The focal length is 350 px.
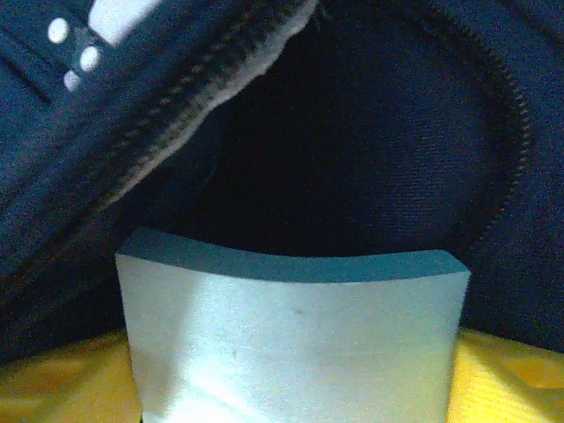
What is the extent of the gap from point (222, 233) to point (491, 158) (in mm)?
81

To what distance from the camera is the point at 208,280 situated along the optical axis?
0.07 metres

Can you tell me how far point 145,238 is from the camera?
0.261 ft

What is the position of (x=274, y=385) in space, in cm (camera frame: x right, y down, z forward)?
(-0.2, 3.5, 7.1)

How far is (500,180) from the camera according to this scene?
9.1 cm

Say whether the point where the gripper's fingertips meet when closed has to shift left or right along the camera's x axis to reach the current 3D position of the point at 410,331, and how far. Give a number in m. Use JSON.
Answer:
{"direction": "right", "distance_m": 0.025}

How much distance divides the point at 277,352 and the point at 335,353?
0.01m

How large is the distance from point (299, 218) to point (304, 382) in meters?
0.05

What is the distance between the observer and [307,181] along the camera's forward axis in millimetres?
104

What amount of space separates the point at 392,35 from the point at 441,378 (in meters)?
0.09

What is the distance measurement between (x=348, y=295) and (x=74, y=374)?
0.06 metres

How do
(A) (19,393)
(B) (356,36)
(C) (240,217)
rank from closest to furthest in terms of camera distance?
(A) (19,393), (B) (356,36), (C) (240,217)

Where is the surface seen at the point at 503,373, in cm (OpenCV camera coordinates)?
(4.2, 3.0, 6.4)

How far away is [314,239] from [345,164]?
0.97 inches

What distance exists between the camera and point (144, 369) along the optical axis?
8.1 cm

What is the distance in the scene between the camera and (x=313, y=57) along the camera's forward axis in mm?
95

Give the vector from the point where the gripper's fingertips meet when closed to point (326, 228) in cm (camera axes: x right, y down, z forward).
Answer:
(1.2, -3.0, 1.2)

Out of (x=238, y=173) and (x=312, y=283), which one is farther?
(x=238, y=173)

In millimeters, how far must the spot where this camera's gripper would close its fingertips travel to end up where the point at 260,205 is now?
42

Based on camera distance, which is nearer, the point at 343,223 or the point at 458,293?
the point at 458,293

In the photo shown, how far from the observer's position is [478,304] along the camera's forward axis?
100mm

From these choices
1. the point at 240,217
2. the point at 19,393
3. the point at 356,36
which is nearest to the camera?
the point at 19,393

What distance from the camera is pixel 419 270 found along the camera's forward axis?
0.240ft

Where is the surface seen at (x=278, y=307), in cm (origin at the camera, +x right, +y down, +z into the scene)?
(-0.1, 1.8, 6.7)

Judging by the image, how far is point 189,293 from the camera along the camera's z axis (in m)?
0.07
